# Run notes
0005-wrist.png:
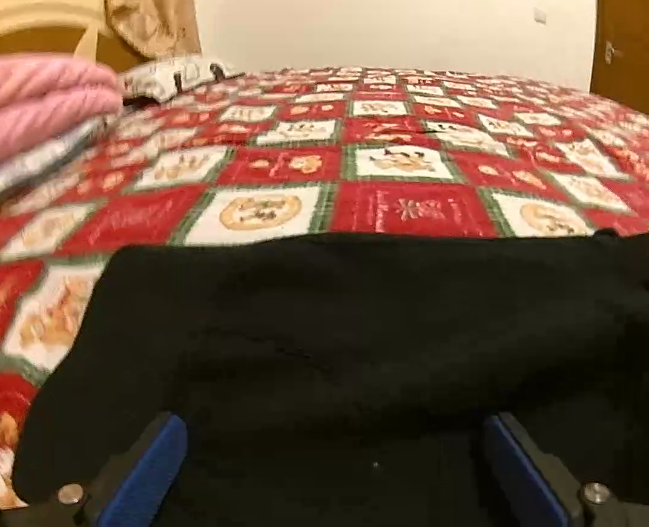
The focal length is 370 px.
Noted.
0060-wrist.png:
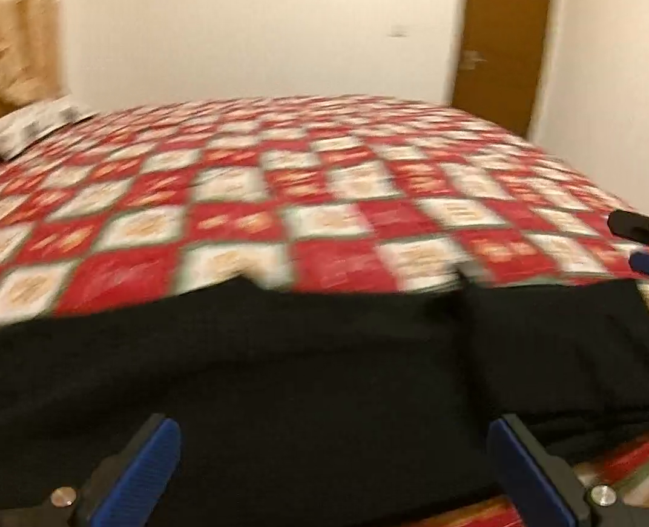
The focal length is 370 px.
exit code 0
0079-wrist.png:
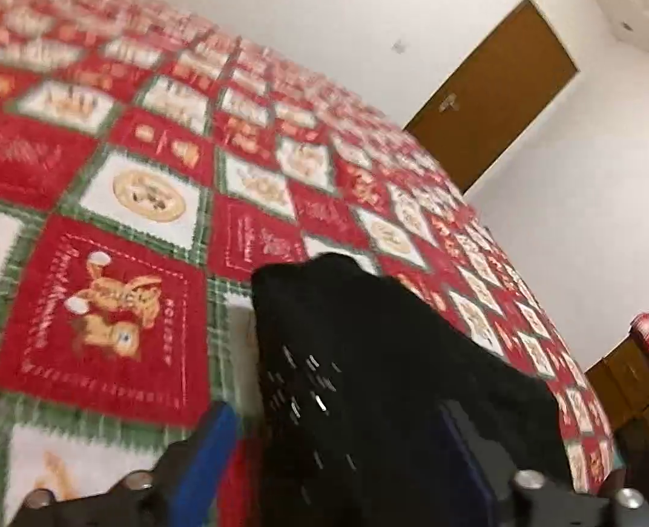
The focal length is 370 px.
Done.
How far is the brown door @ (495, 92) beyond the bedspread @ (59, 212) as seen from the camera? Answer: 225.2 centimetres
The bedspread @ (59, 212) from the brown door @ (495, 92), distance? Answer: 296.5 centimetres
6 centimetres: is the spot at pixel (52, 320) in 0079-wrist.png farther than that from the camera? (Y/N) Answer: Y
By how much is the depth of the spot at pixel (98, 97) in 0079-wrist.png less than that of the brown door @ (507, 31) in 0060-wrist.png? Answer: 185.4 centimetres
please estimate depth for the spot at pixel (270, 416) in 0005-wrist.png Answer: 9.9 centimetres
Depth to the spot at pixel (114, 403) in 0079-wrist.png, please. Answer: 11.9 centimetres
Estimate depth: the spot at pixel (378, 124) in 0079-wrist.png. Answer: 116.4 centimetres
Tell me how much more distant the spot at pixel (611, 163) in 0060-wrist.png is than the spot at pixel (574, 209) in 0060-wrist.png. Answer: 135.1 centimetres
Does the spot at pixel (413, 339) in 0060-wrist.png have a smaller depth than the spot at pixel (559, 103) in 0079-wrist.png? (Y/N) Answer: Y
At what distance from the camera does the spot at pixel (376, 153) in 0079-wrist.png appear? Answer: 72.7 centimetres
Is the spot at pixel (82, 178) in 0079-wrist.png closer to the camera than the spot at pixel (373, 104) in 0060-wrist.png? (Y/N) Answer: Y
